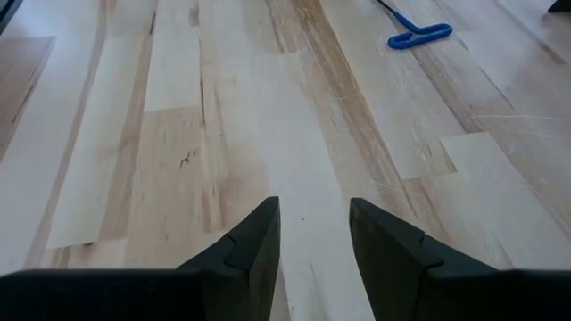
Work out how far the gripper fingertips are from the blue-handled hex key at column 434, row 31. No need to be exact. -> 0.29m
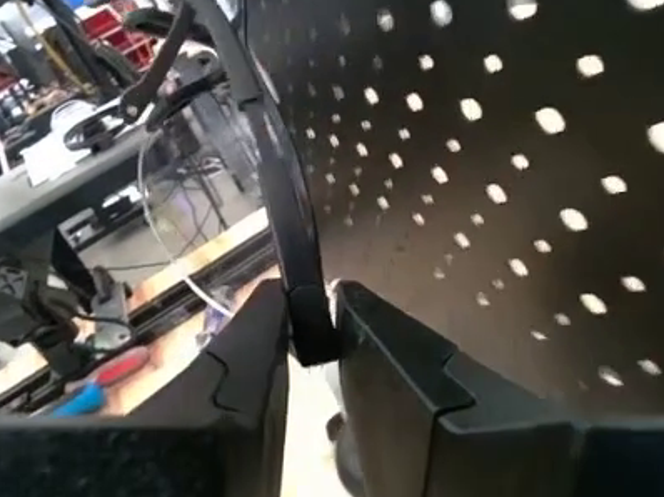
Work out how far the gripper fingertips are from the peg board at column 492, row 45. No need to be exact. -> 0.07m
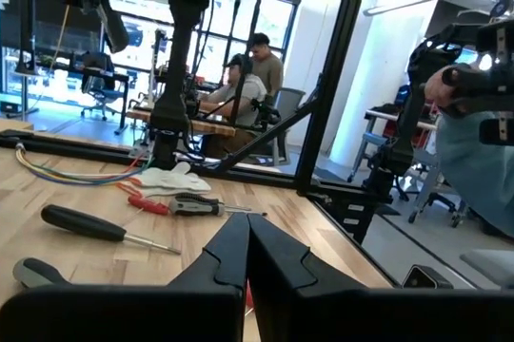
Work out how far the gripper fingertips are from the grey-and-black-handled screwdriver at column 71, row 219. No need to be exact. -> 0.37m
